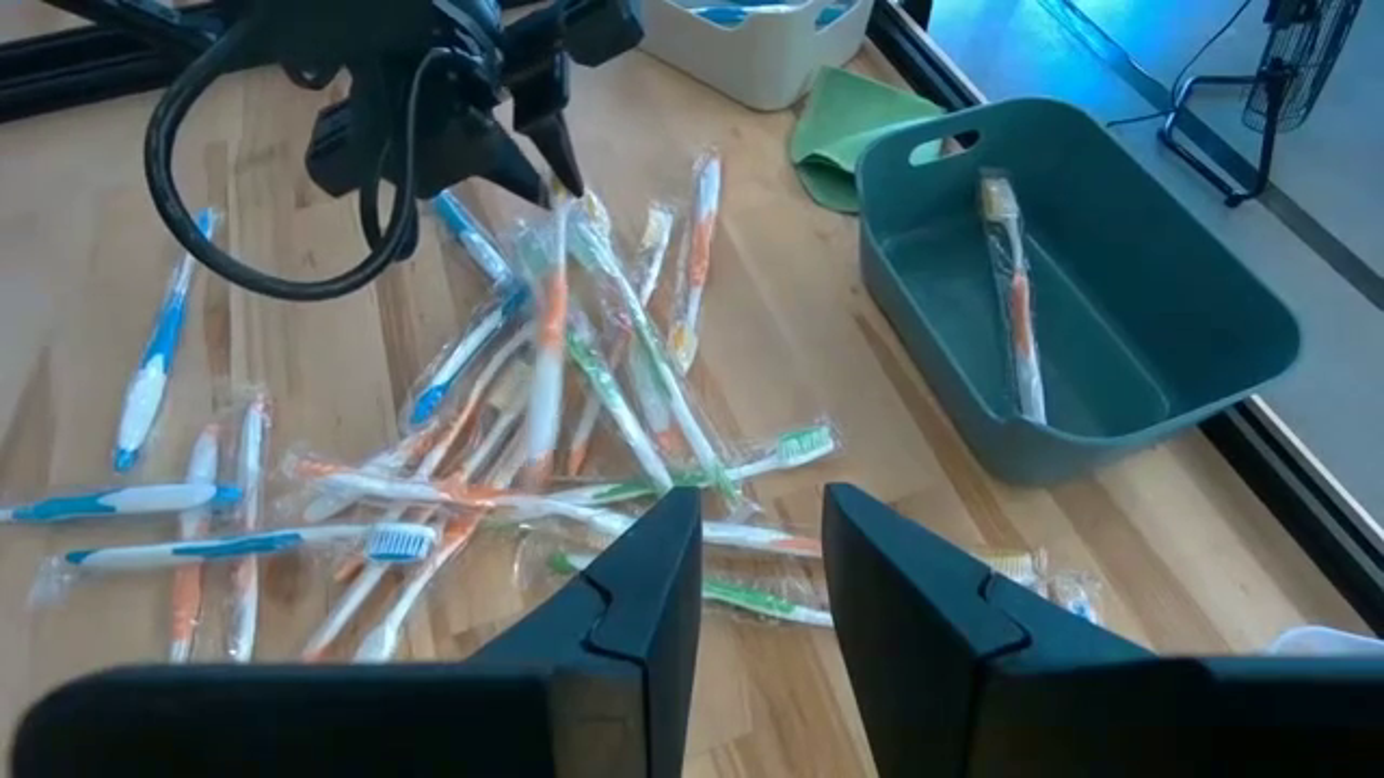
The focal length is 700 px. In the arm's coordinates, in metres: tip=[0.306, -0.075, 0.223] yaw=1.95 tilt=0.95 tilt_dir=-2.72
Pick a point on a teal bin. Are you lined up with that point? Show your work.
Teal bin: at (1212, 325)
Spot straight below the gripper: (763, 729)
Offset right in the picture ≈ 0.230 m
Offset up in the picture ≈ 0.174 m
Picture right, in the arm's axes = (cos(yaw), sin(yaw)) = (cos(1.95), sin(1.95)) = (-0.370, 0.929)
Picture up, in the arm's axes = (-sin(yaw), cos(yaw)) = (-0.929, -0.370)
Move = offset right × picture right + offset up × picture up = 0.230 × (-0.370, 0.929) + 0.174 × (-0.929, -0.370) = (-0.247, 0.149) m
New position = tip + move = (0.306, -0.075) + (-0.247, 0.149) = (0.059, 0.074) m
Length of the move = √((-0.247)² + 0.149²) = 0.288 m
Lined up (within 0.02 m)? 0.288 ≥ 0.02, so no
